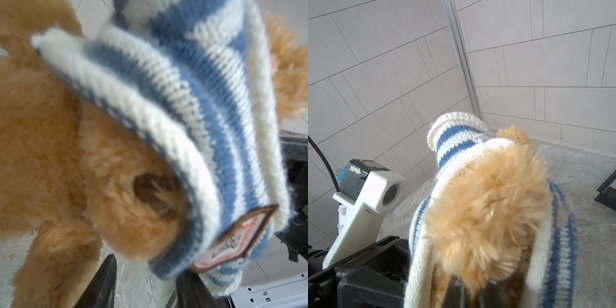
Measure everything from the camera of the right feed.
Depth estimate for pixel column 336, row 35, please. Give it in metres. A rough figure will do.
It's about 0.52m away.

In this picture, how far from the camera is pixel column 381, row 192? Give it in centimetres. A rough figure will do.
It's about 15cm away.

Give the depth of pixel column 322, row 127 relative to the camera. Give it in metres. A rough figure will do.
The camera is 0.55m from pixel column 322, row 127.

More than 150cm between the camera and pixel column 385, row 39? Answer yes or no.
No

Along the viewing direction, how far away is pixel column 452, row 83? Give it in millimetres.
Roughly 787mm.

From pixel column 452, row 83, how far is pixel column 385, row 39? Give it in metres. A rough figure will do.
It comes to 0.29m.

